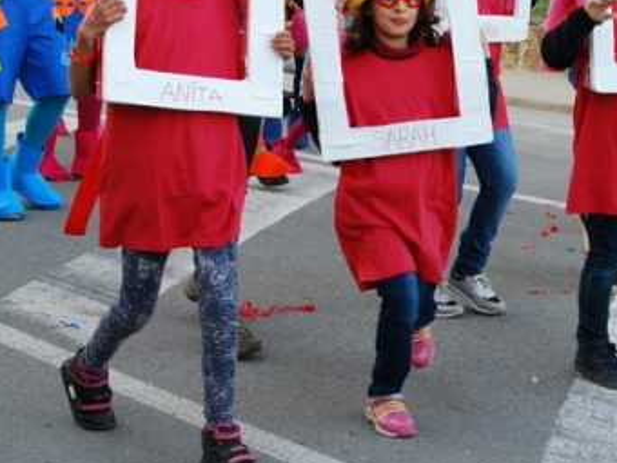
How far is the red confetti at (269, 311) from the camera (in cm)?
621.5
